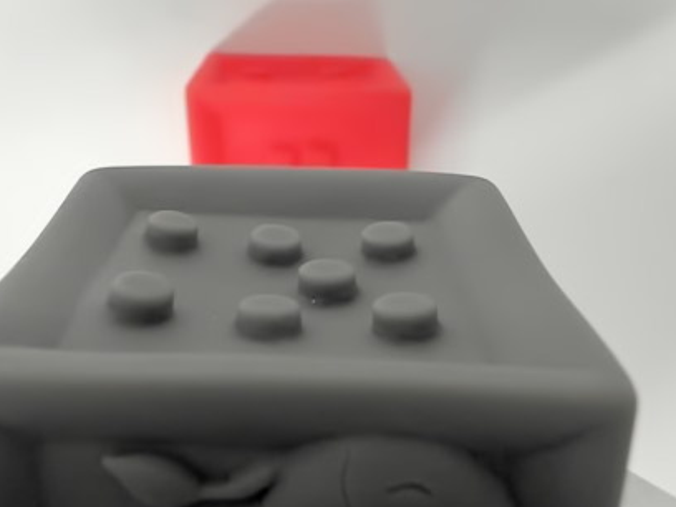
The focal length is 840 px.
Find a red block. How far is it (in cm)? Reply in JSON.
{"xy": [260, 110], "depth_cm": 20.3}
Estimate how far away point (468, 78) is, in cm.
25.1
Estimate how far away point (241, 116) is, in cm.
20.3
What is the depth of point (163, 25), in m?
0.248
